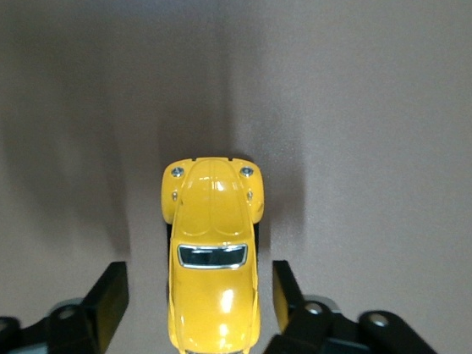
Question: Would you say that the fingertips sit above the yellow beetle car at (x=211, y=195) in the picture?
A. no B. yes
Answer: A

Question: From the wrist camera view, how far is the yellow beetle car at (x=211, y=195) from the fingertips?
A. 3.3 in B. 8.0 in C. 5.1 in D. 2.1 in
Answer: D

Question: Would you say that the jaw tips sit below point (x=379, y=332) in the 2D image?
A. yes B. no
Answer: B

